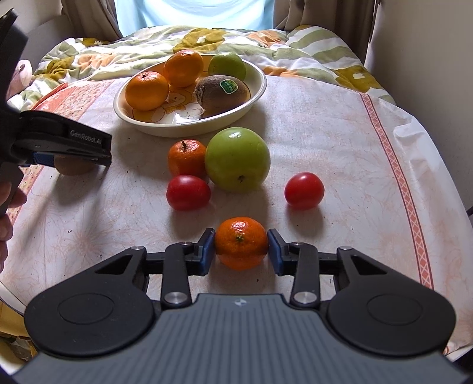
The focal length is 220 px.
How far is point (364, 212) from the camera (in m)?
0.181
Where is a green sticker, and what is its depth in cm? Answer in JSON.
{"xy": [229, 86], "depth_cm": 22.6}
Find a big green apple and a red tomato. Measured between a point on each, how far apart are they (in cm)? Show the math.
Big green apple: pixel (237, 155), depth ≈ 16.3 cm
Red tomato: pixel (304, 191), depth ≈ 16.9 cm
Gap in the image plane ≈ 6.0 cm
Depth gap = 16.9 − 16.3 = 0.6 cm
Straight-line distance = √(gap in the image plane² + depth gap²) = √(6.0² + 0.6²) = 6.0 cm
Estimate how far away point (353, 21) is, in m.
0.922
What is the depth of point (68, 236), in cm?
15.9
